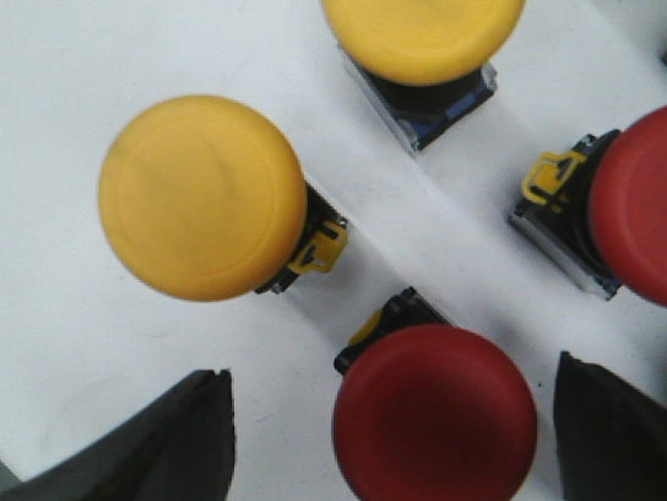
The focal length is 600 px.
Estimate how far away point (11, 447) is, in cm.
18.7
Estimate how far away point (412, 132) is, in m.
0.164
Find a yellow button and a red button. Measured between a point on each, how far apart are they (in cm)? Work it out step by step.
Yellow button: pixel (204, 198), depth ≈ 10.9 cm
Red button: pixel (437, 427), depth ≈ 11.1 cm
Difference in the image plane ≈ 6.0 cm
Depth difference = 11.1 − 10.9 = 0.2 cm
Straight-line distance = √(difference in the image plane² + depth difference²) = √(6.0² + 0.2²) = 6.0 cm
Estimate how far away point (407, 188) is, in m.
0.184
